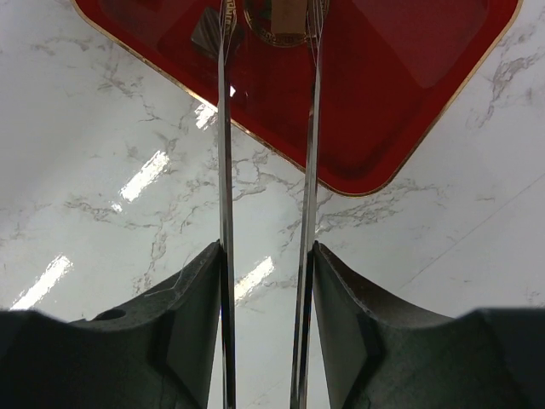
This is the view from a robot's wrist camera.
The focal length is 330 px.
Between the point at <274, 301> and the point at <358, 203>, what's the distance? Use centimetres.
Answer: Around 9.7 centimetres.
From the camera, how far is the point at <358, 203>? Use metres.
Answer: Maybe 0.237 metres.
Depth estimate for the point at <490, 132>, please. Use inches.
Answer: Approximately 8.8 inches.
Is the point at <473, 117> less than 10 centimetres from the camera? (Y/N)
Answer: N
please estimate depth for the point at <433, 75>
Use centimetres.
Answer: It's about 21.7 centimetres away.
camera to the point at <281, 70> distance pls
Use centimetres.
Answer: It's 22.1 centimetres away.
